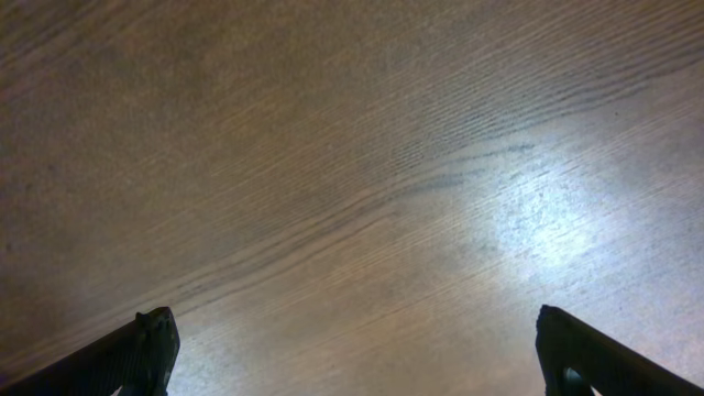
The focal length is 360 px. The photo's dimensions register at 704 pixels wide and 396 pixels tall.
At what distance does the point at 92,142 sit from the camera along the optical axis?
8.26 inches

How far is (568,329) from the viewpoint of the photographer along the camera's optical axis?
0.267 feet

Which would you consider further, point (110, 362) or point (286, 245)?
point (286, 245)

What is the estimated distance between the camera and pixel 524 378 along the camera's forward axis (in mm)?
306

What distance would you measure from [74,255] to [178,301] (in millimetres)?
73

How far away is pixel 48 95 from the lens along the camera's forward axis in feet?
0.65

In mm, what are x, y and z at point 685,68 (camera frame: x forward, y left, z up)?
(218, -208, 79)

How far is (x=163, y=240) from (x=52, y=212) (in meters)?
0.07

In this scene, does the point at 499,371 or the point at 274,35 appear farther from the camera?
the point at 499,371

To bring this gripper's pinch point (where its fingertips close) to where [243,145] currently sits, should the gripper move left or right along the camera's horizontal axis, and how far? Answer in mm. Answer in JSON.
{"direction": "left", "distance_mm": 64}

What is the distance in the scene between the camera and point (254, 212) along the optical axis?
233mm

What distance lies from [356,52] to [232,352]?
23.4 centimetres

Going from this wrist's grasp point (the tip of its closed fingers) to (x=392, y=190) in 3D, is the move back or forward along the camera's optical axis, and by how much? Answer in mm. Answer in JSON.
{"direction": "forward", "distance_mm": 139}

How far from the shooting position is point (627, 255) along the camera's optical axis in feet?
0.87

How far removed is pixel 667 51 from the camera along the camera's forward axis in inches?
8.41

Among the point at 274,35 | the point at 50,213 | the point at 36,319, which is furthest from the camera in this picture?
the point at 36,319

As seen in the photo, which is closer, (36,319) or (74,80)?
(74,80)

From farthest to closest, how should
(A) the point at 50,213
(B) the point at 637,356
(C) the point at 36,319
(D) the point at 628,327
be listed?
(D) the point at 628,327 → (C) the point at 36,319 → (A) the point at 50,213 → (B) the point at 637,356

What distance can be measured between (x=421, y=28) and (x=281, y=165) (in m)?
0.12

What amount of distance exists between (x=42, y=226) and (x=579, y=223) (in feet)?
1.19

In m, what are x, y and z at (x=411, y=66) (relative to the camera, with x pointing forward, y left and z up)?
(0.207, -0.037, 0.075)

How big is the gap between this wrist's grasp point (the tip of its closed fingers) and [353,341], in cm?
19.9

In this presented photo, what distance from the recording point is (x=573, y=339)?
79 mm

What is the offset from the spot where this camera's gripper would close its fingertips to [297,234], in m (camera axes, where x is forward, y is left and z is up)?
(0.146, 0.034, 0.009)

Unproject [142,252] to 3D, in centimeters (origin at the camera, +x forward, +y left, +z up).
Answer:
(23.8, 13.8, -3.7)

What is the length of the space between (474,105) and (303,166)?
0.11 metres

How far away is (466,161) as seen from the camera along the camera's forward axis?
0.23 metres
